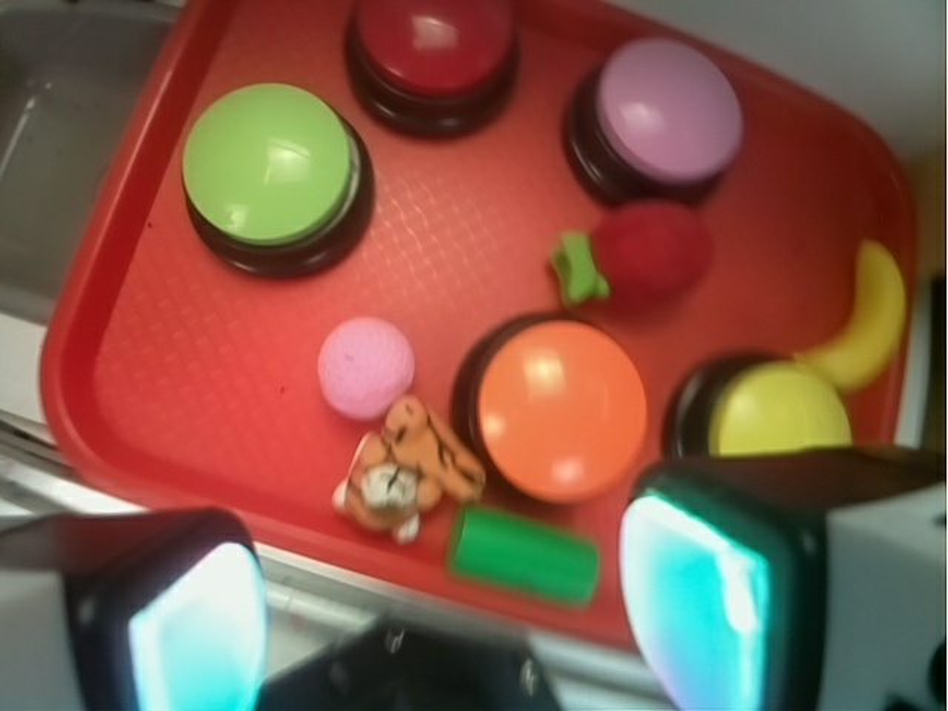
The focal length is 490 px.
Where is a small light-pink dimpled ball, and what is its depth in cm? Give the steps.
Location: (366, 359)
Edge pixels: (328, 402), (399, 331)
Size in the image = sqrt((399 - 328)**2 + (402 - 331)**2) = 100 px
Real size ~ 4.0 cm
Distance from the camera = focal length * real size / size in the image = 490 * 4.0 / 100 = 19.6 cm
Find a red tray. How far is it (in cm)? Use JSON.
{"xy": [182, 399], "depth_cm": 21.5}
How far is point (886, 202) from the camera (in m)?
0.262
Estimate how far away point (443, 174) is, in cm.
23.7
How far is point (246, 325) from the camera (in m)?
0.221
